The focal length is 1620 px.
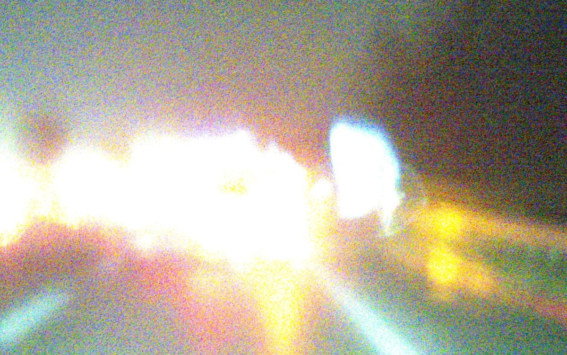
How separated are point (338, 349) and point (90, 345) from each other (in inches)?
88.9

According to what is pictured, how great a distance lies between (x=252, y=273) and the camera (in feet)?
88.0

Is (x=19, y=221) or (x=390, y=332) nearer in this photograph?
(x=390, y=332)

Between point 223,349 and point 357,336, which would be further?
point 357,336

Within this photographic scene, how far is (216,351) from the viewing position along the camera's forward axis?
1442cm

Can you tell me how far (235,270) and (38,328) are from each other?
32.1ft

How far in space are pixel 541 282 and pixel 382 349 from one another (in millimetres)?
10059

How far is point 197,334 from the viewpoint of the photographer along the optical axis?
16.2m

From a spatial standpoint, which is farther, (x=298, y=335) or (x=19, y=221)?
(x=19, y=221)

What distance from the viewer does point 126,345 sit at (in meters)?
15.1

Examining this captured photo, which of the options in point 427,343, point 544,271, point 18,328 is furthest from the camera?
point 544,271

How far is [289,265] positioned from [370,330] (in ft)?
32.3

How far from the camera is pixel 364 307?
64.4 ft

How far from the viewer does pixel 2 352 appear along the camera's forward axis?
14.1 m

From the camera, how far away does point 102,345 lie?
1480 cm

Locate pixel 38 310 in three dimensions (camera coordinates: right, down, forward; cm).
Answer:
(-269, 144, 1773)

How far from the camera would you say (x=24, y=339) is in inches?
615

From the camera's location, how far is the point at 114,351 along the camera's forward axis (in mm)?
14692

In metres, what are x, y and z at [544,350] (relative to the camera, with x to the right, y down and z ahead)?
(2.37, 1.56, 14.77)

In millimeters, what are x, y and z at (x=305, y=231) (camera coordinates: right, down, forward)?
(367, 880, 26586)

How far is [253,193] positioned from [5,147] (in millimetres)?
24404

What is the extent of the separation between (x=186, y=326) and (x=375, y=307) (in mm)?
3742

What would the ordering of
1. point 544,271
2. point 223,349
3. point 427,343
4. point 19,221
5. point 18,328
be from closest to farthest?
point 223,349, point 427,343, point 18,328, point 544,271, point 19,221
